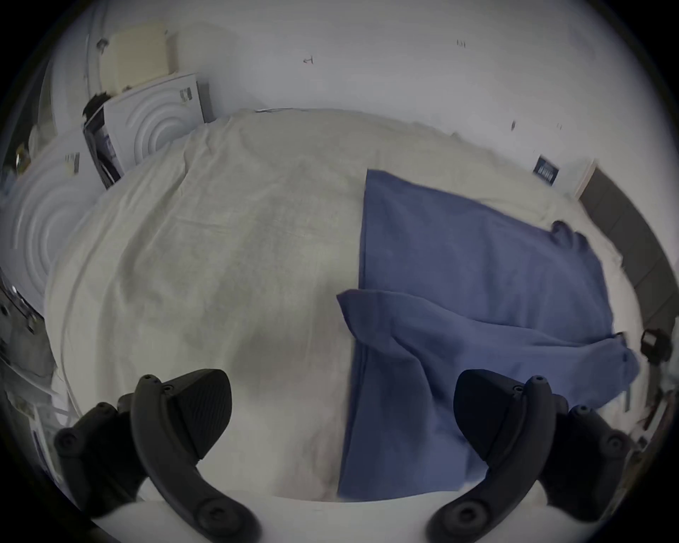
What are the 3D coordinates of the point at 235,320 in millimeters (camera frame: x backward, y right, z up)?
(-146, -84, -39)

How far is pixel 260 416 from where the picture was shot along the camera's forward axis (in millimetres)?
110

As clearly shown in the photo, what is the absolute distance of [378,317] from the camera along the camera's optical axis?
0.505 ft

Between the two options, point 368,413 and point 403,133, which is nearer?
point 368,413

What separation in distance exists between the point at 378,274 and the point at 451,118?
3.107 ft

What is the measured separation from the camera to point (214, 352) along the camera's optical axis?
0.424 ft

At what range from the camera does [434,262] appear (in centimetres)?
19.3

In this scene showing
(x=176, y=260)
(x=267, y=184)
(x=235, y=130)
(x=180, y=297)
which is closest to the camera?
(x=180, y=297)

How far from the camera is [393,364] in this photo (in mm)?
137

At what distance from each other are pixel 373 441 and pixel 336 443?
0.03 meters

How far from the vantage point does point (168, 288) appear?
0.16m

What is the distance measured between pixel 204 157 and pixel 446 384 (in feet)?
1.83

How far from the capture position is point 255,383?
0.12 meters

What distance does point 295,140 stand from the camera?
1.232 ft

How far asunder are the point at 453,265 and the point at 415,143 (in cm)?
40.0

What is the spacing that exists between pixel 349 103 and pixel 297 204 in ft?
2.76

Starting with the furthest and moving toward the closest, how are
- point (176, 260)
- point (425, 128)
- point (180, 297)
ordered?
point (425, 128) → point (176, 260) → point (180, 297)

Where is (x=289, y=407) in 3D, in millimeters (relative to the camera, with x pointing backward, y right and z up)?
(-116, -35, -94)

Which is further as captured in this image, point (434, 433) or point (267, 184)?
point (267, 184)

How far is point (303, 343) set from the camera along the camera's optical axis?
14.3 cm

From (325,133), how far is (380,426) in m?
0.54

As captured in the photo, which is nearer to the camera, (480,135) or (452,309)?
(452,309)

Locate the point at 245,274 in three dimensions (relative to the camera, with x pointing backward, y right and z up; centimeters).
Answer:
(-17.0, -8.6, -0.2)
